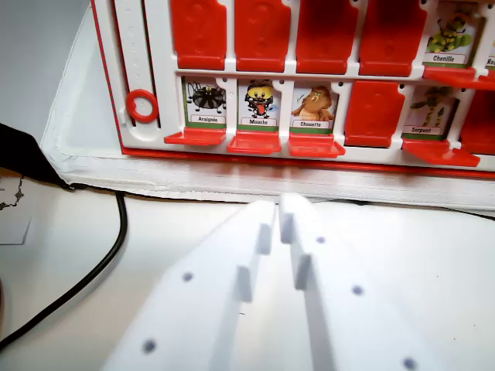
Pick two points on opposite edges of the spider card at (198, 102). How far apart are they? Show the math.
Real size ≈ 2.6 cm
Edges: (183, 102), (225, 102)
Size in the image = 225 − 183 = 42 px
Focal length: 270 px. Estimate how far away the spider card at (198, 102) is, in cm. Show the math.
Depth = focal length × real size / size in the image = 270 × 2.6 / 42 = 16.7 cm
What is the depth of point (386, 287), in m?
0.163
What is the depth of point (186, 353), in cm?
4.6
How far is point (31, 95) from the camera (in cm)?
18.1
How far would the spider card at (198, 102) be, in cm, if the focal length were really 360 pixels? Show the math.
Depth = focal length × real size / size in the image = 360 × 2.6 / 42 = 22.3 cm
